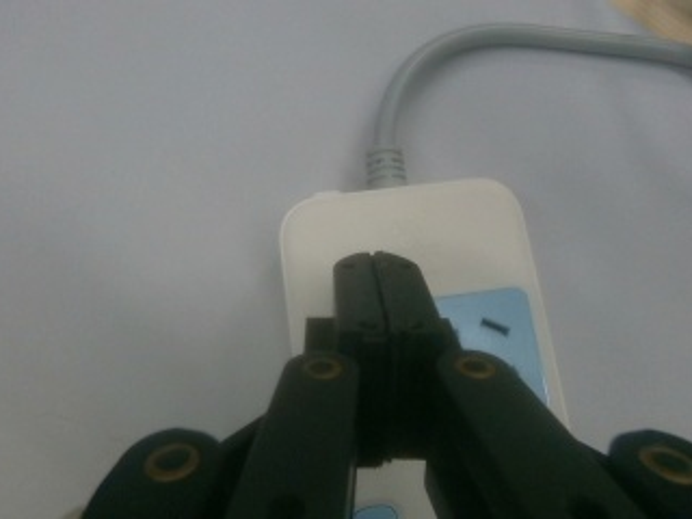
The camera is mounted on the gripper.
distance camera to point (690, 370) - 0.16 meters
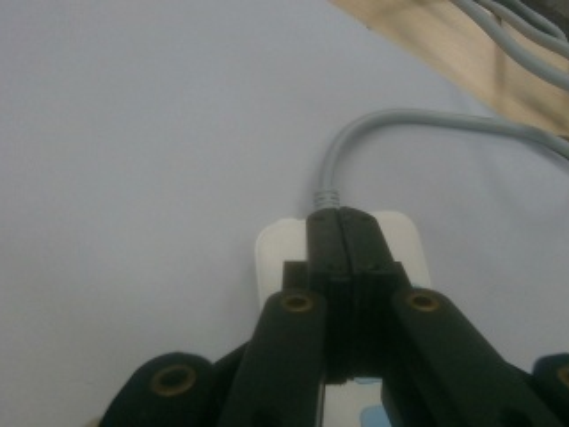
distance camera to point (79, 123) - 0.21 meters
